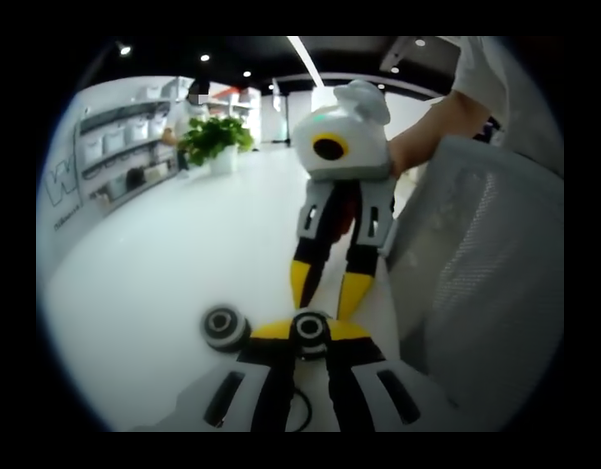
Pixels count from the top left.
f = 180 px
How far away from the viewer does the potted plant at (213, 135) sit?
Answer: 573 millimeters.
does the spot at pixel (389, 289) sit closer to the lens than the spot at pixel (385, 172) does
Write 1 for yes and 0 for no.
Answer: 0
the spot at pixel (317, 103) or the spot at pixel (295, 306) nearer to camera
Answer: The spot at pixel (295, 306).
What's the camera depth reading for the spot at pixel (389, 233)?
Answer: 124 millimeters.
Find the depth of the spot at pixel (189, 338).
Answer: 117 millimeters.
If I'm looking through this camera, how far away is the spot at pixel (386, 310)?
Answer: 149 millimeters.
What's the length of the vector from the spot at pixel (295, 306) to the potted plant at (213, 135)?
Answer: 758 millimeters.
